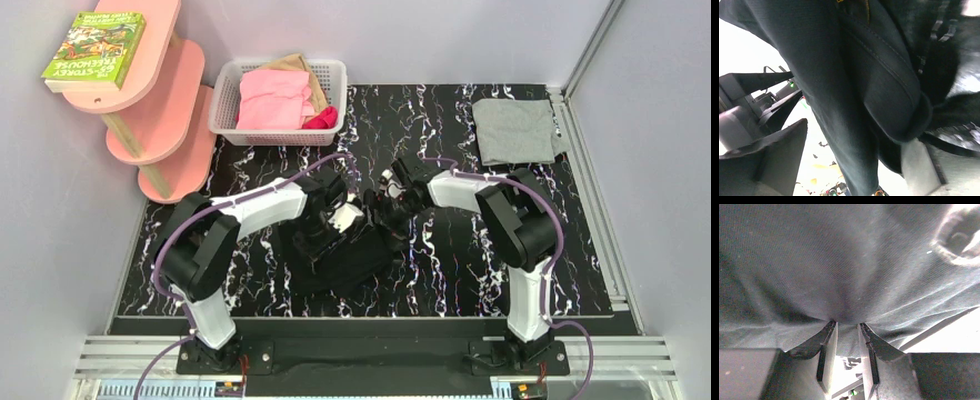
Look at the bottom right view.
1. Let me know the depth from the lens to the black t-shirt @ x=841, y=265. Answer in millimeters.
108
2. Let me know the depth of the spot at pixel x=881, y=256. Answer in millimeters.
108
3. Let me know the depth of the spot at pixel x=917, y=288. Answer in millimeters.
136
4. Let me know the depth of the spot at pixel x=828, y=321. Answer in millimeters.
152
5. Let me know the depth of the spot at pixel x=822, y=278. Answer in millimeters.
113
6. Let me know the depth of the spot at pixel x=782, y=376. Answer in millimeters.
38
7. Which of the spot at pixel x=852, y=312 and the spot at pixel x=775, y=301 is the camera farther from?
spot at pixel x=852, y=312
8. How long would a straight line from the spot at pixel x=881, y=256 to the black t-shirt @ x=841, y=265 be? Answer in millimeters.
28
